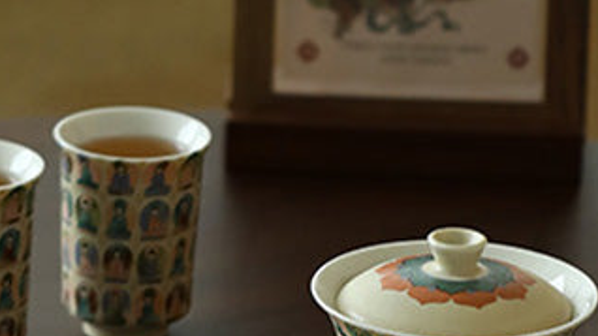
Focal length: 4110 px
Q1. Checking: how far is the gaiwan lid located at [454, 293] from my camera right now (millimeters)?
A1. 1336 millimeters, roughly.

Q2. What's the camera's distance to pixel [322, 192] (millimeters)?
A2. Roughly 1649 millimeters from the viewpoint.

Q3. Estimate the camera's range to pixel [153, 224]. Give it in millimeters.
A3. About 1479 millimeters.

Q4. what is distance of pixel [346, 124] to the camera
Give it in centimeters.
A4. Close to 167.0 centimeters.

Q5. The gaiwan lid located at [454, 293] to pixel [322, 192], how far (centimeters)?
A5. It's about 31.8 centimeters.

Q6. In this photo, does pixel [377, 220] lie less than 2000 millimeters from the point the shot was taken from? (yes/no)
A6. yes

